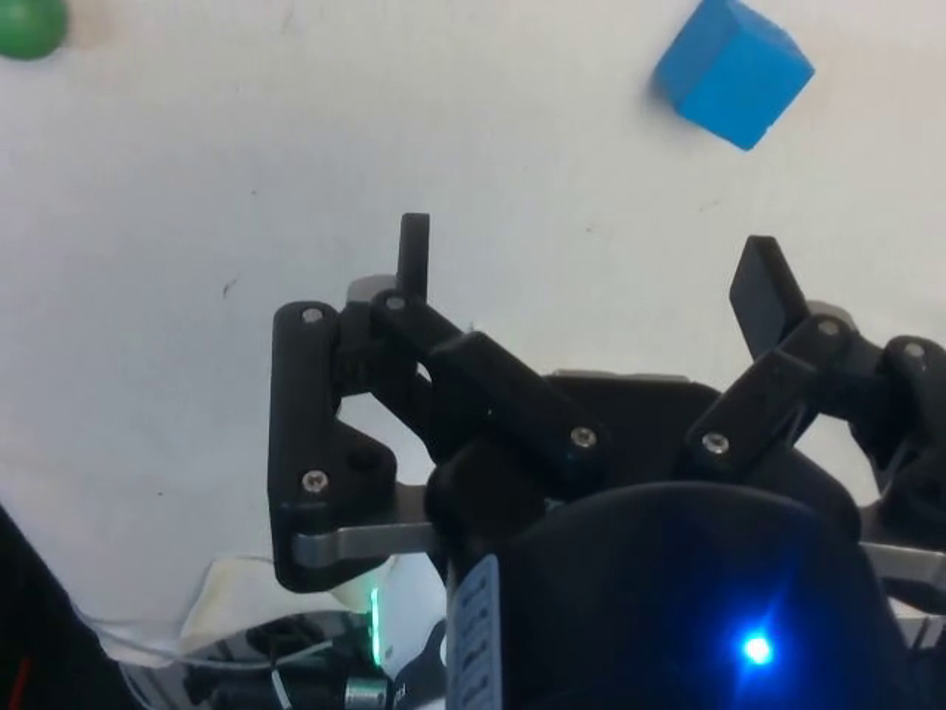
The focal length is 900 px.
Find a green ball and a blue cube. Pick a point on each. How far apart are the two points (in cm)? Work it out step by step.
Green ball: pixel (34, 25), depth: about 41.2 cm
Blue cube: pixel (733, 70), depth: about 43.1 cm
Gap across the image: about 32.4 cm
Depth gap = 43.1 - 41.2 = 1.9 cm
Total distance = sqrt(gap across the image^2 + depth gap^2) = sqrt(32.4^2 + 1.9^2) = 32.5 cm
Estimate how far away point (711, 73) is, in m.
0.43
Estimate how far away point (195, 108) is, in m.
0.48
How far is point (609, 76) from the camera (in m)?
0.48
